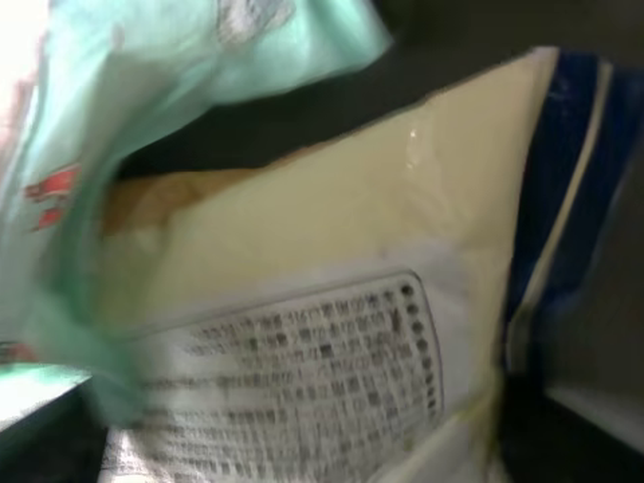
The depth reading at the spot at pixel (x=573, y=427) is 69 mm.
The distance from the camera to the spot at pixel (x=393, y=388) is 80 mm.
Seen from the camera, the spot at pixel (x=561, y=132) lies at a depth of 87 mm.
